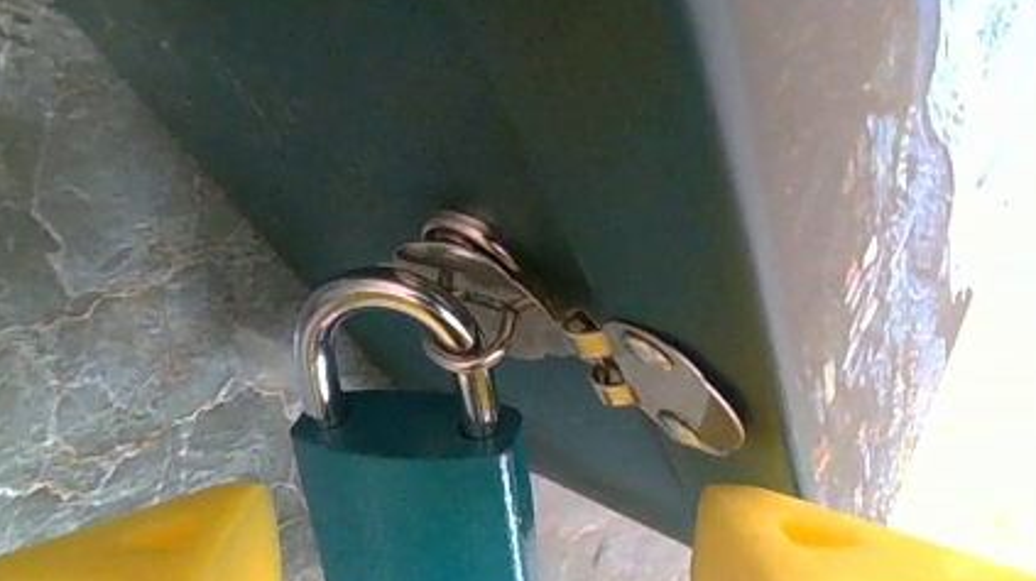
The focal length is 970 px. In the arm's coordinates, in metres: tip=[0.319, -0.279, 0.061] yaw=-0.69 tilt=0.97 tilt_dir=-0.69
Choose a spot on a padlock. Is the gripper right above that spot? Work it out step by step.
Padlock: pixel (417, 506)
Where the gripper would land: (408, 493)
Error right in the picture: about 0.001 m
Error up in the picture: about -0.002 m
Picture right, in the arm's axes = (cos(yaw), sin(yaw)) = (cos(-0.69), sin(-0.69)) = (0.771, -0.637)
Picture up, in the arm's axes = (-sin(yaw), cos(yaw)) = (0.637, 0.771)
Move = error right * picture right + error up * picture up = 0.001 * (0.771, -0.637) + (-0.002) * (0.637, 0.771) = (-0.001, -0.002) m
Goal = tip + move = (0.319, -0.279) + (-0.001, -0.002) = (0.318, -0.281) m
Distance to move = sqrt((-0.001)^2 + (-0.002)^2) = 0.002 m
Lined up (within 0.02 m)? 0.002 < 0.02, so yes
